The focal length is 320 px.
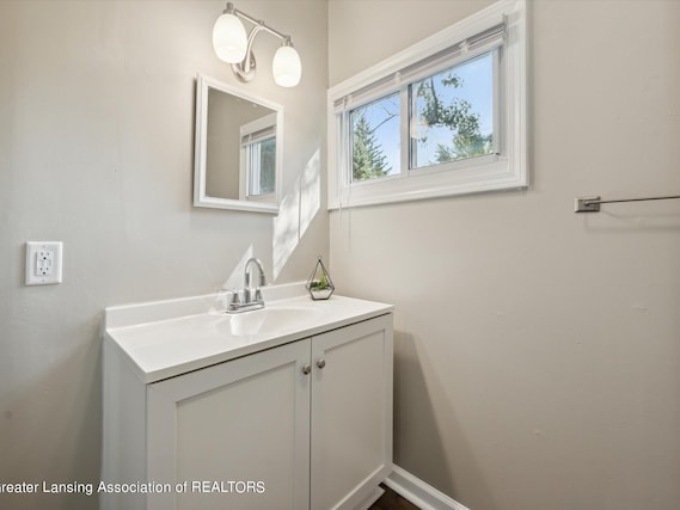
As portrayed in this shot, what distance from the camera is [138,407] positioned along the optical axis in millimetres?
742

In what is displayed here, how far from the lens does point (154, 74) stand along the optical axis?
1.11 m

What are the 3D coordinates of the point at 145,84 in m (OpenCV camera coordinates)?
(-0.67, -0.59, 1.09)

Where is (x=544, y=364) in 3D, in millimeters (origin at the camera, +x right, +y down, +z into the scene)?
(670, 360, 1056)

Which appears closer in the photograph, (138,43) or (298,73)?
(138,43)

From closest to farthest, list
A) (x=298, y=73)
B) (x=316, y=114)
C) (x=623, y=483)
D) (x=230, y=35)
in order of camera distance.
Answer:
(x=623, y=483) → (x=230, y=35) → (x=298, y=73) → (x=316, y=114)

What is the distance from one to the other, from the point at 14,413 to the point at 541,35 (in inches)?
77.1

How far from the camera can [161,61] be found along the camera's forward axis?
1.13 metres

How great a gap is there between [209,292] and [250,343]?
50cm

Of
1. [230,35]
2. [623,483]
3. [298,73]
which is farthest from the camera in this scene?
[298,73]

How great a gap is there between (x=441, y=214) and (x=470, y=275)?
0.87 feet

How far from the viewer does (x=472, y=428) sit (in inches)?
47.9

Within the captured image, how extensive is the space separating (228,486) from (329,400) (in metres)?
0.37

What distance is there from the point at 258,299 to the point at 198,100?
81cm

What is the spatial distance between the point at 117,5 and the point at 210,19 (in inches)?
13.2

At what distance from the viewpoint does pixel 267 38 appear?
145 centimetres

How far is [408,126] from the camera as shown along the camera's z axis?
1.44 metres

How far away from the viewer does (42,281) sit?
907 mm

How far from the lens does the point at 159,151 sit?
112 centimetres

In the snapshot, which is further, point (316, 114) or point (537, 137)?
point (316, 114)

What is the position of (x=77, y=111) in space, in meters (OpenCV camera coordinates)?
(-0.80, -0.44, 0.96)

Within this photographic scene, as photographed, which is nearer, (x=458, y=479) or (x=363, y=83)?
(x=458, y=479)

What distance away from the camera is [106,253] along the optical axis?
3.34ft
